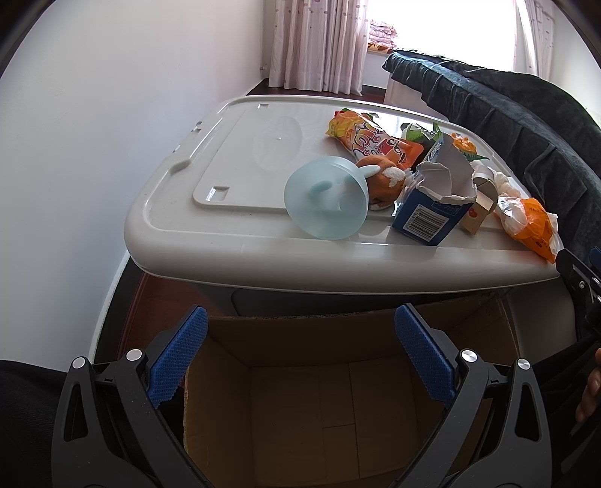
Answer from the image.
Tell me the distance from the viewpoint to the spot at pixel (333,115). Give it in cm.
About 38.5 centimeters
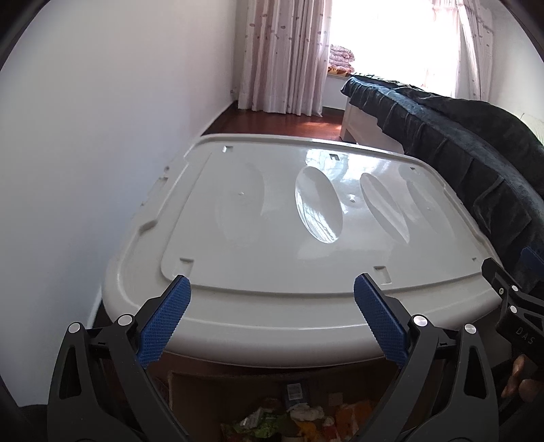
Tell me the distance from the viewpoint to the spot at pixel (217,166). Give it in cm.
About 36.2 centimeters
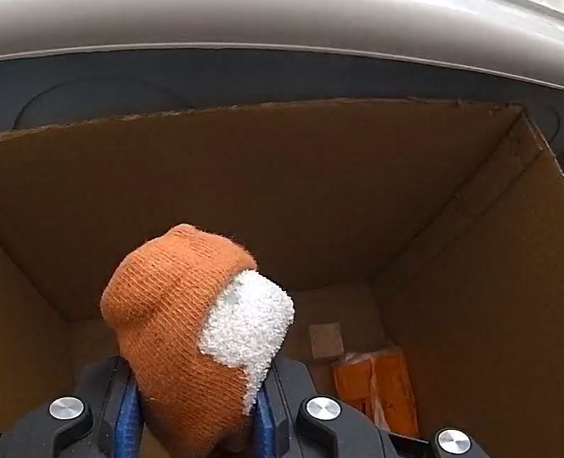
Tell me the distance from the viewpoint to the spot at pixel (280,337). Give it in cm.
About 9.7 centimeters
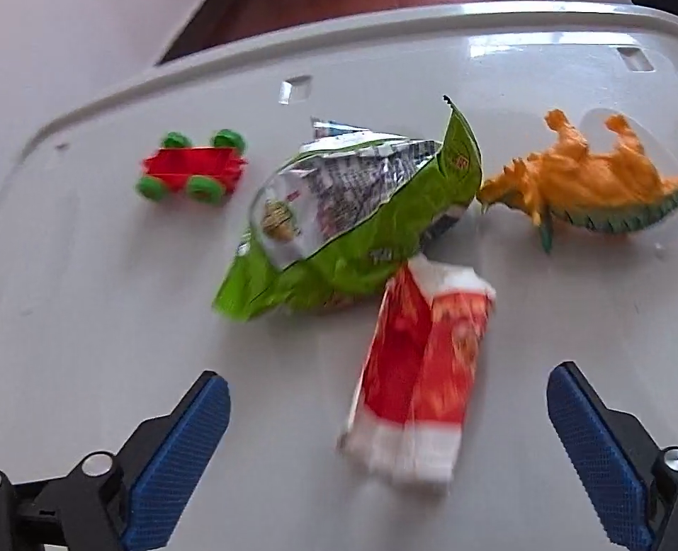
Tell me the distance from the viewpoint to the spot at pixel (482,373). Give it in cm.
About 14.9 centimeters
